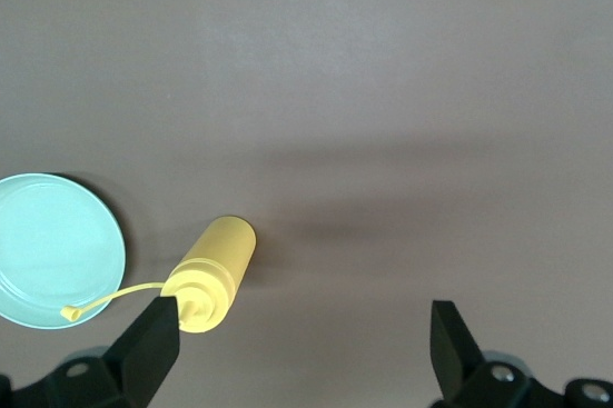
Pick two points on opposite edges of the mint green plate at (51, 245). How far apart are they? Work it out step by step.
True size ≈ 19.5 cm
Edges: (52, 176), (52, 328)
Size in the image = 328 − 176 = 152 px
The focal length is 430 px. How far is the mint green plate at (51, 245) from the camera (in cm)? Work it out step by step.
Depth = focal length × true size ÷ size in the image = 430 × 19.5 ÷ 152 = 55.2 cm
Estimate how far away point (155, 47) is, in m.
0.506
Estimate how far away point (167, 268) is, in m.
0.549
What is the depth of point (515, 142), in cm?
52.8
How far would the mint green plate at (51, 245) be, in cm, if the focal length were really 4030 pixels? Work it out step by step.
Depth = focal length × true size ÷ size in the image = 4030 × 19.5 ÷ 152 = 517.0 cm
